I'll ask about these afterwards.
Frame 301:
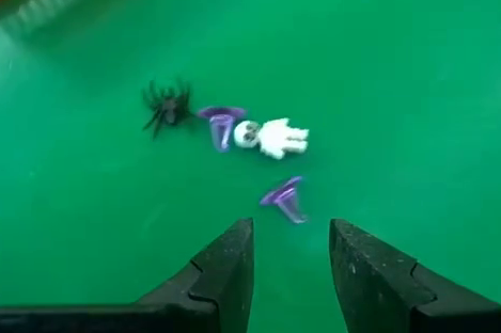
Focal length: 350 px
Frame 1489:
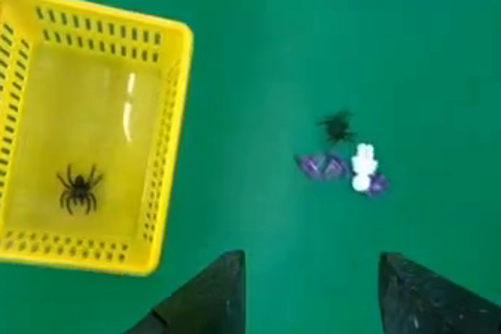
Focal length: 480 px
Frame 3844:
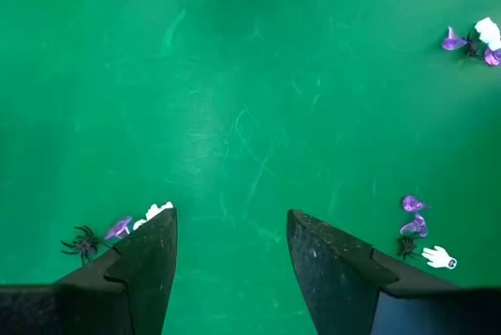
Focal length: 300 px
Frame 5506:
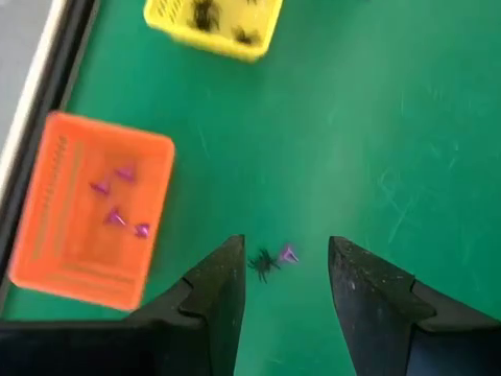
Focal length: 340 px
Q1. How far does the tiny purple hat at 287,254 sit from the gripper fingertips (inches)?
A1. 9.6 inches

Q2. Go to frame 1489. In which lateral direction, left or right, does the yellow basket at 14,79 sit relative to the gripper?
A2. Left

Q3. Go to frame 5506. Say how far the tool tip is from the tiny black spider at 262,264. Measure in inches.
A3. 9.6 inches

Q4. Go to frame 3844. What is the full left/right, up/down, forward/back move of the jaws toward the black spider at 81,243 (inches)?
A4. 4.1 inches left, 2.9 inches down, 3.8 inches forward

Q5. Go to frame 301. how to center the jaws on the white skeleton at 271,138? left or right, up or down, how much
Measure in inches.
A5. 0.2 inches left, 0.5 inches up

